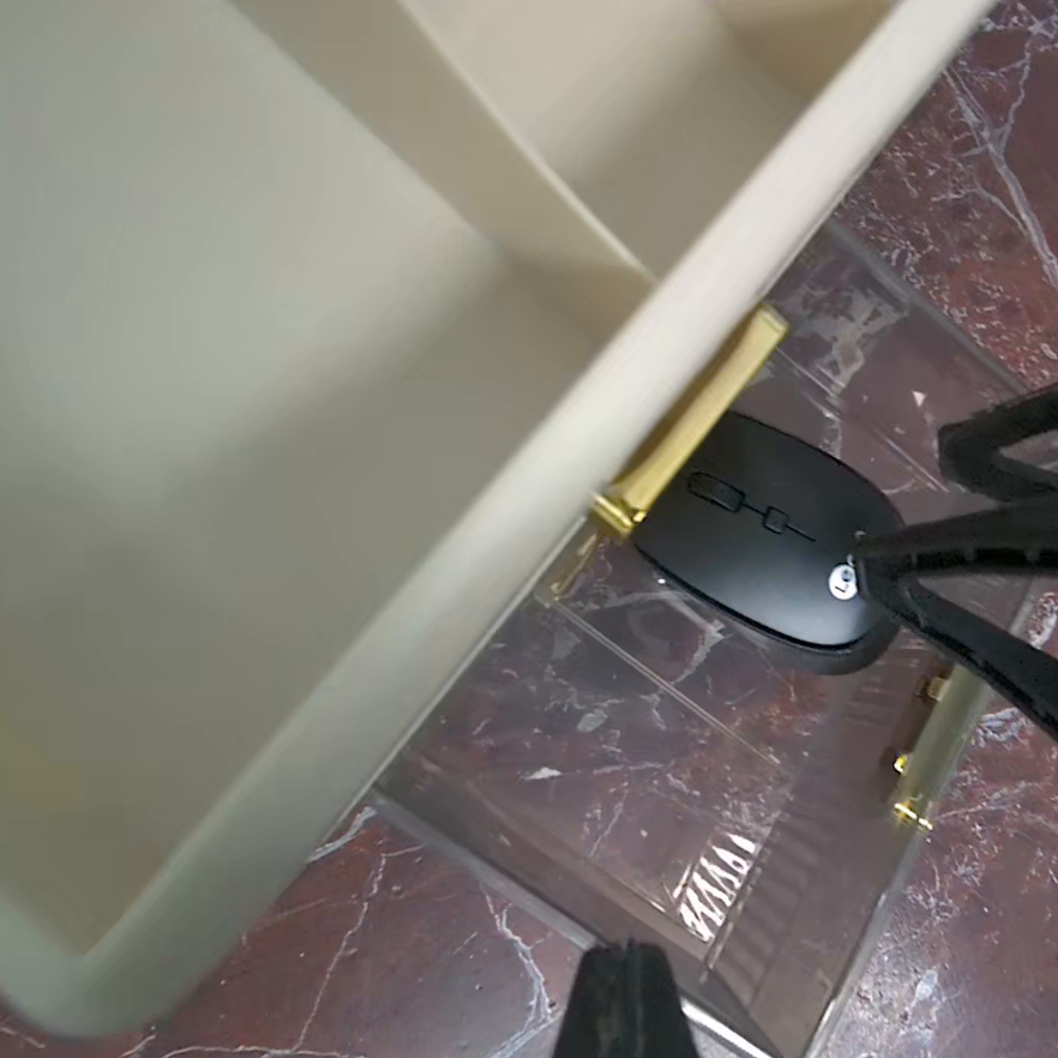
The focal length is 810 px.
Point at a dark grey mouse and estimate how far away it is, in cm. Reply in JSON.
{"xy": [753, 527], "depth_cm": 23.9}
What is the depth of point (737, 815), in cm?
34.1
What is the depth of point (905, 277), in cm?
40.0
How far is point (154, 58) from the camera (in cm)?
10.5
